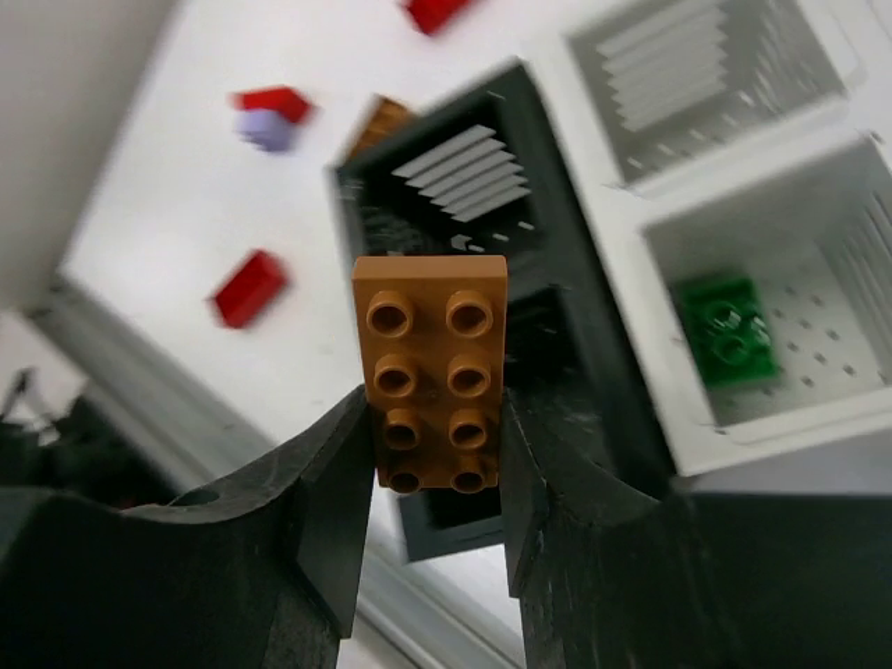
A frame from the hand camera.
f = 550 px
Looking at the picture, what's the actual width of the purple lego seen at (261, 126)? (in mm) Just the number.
45
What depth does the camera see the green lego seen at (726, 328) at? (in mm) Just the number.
248
